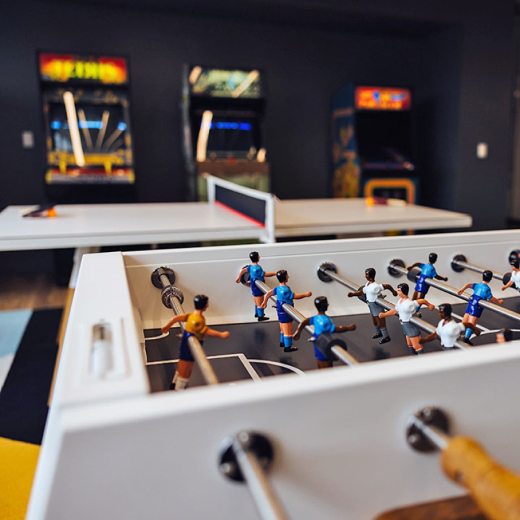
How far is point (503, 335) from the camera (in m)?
0.887
